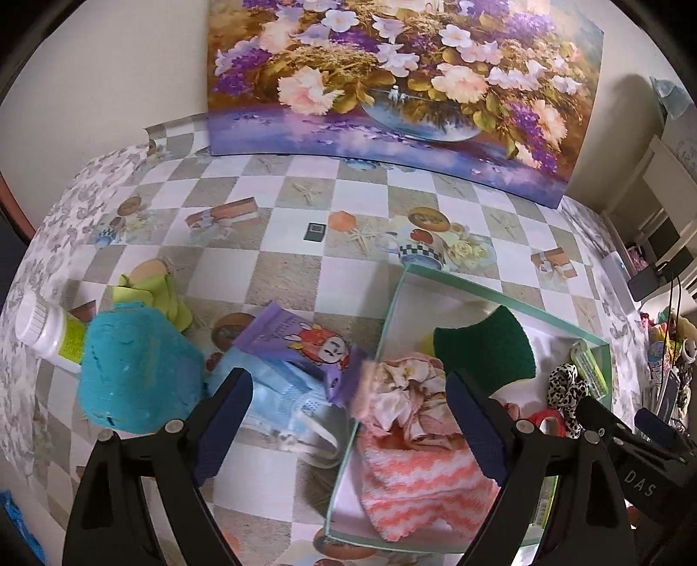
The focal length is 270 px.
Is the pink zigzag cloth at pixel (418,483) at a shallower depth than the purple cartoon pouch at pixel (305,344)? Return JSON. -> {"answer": true}
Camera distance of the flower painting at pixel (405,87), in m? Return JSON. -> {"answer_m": 0.259}
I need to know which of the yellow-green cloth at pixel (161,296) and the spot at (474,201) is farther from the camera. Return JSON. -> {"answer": "spot at (474,201)"}
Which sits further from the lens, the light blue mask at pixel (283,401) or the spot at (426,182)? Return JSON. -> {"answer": "spot at (426,182)"}
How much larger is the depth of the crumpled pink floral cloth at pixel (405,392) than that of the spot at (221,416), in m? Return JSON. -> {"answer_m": 0.088}
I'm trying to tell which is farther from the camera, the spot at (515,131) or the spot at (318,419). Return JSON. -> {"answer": "spot at (515,131)"}
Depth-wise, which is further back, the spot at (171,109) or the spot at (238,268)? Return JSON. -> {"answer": "spot at (171,109)"}
